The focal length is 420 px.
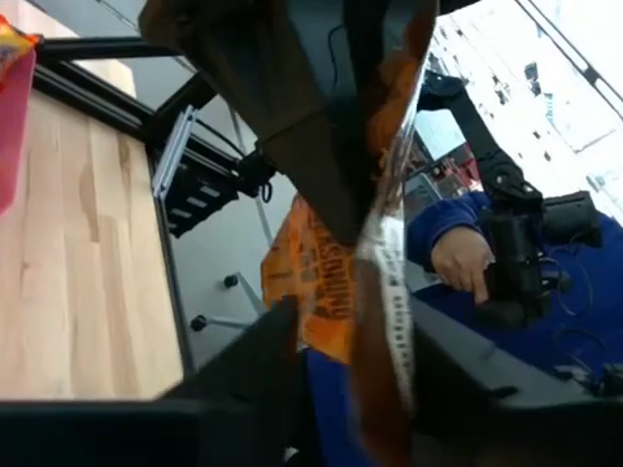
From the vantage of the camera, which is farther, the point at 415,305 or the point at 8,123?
the point at 8,123

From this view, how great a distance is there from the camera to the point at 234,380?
0.206 ft

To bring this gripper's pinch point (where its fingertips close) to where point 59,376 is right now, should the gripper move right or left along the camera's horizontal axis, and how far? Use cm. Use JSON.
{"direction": "left", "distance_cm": 24.5}

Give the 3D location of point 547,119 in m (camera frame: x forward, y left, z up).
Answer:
(3.735, -2.085, 1.006)

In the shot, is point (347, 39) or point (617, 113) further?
point (617, 113)

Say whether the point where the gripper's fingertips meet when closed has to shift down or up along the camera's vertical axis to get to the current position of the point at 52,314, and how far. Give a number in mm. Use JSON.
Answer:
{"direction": "down", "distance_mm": 61}

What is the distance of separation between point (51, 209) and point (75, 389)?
207mm

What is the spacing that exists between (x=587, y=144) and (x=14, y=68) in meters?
4.06

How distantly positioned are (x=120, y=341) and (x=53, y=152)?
10.06 inches

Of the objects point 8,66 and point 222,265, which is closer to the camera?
point 8,66

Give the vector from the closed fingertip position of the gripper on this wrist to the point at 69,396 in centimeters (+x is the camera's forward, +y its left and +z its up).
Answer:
(27.5, 23.5, -13.2)

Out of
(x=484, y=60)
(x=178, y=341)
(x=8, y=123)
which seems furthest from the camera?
(x=484, y=60)

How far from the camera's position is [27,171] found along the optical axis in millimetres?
475

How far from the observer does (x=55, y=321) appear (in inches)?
16.21

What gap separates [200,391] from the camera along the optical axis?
0.06 m

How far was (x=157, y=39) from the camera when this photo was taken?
0.11 metres

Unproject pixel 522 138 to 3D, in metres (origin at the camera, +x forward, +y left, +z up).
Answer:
(3.913, -1.954, 0.885)

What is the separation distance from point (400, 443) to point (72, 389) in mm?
407

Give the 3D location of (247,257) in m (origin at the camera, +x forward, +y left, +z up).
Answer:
(2.383, 0.366, -0.136)

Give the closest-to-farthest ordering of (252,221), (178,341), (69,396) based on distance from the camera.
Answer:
1. (69,396)
2. (178,341)
3. (252,221)

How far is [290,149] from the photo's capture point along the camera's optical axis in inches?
4.30

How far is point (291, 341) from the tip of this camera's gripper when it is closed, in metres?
0.02

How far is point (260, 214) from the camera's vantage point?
2784 millimetres

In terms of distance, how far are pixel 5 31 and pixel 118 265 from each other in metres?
0.27

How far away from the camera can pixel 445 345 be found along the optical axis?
0.08 meters

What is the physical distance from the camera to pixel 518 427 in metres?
0.05

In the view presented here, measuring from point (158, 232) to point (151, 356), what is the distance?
19.3 cm
